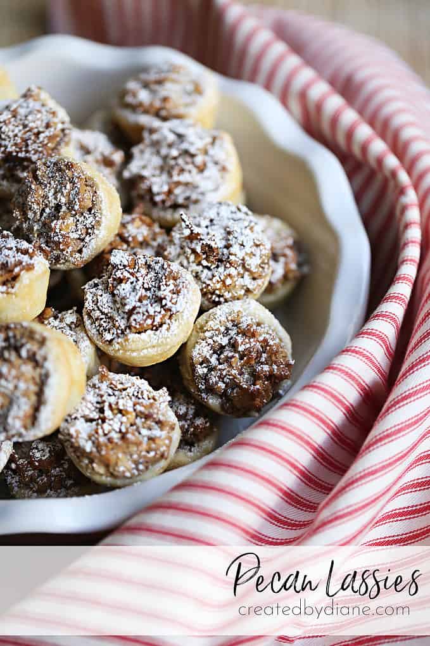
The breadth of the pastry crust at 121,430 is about 44 millimeters.
